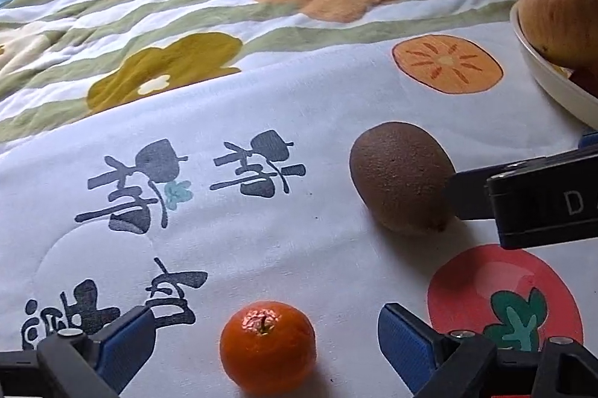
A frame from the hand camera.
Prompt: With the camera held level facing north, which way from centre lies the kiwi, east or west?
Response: east

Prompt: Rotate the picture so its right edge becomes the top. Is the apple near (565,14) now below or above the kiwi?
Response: above

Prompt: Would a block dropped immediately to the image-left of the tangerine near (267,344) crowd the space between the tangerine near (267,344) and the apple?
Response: no

